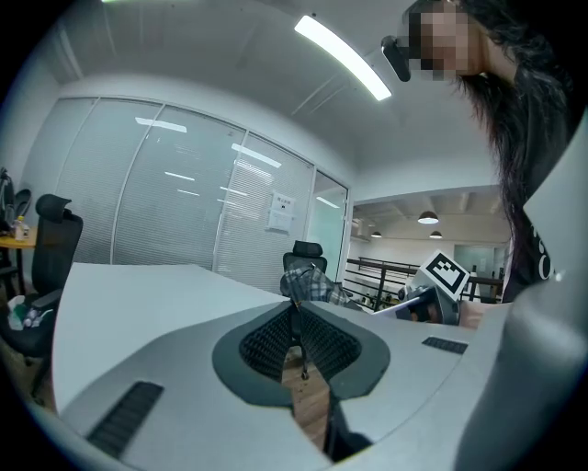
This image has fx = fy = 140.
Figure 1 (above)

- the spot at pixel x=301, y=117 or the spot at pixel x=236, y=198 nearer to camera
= spot at pixel x=236, y=198
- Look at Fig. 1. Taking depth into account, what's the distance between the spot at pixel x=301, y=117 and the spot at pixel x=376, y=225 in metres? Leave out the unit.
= 4.6
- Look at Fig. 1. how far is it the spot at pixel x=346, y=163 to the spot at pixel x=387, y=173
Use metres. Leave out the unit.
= 0.8
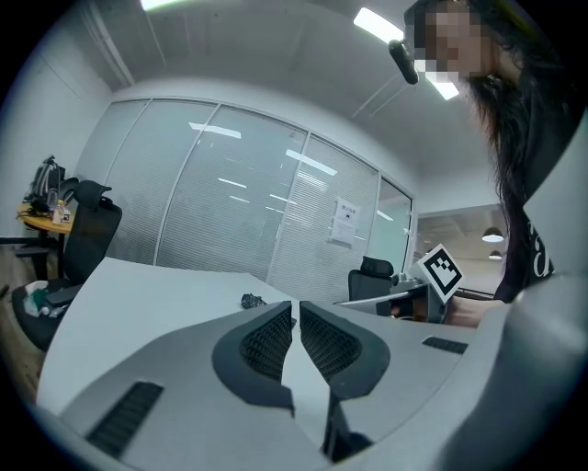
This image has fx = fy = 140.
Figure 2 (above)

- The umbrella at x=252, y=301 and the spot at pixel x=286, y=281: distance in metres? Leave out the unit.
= 0.8
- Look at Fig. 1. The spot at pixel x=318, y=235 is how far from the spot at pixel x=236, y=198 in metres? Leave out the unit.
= 1.3
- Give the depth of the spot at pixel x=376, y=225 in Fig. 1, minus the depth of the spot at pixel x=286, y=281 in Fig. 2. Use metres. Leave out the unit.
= 3.7
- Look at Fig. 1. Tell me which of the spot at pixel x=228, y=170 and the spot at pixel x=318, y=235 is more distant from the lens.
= spot at pixel x=318, y=235
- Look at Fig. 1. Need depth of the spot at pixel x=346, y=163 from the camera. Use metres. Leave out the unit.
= 2.5
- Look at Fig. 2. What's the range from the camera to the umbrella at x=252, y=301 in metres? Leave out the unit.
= 0.5
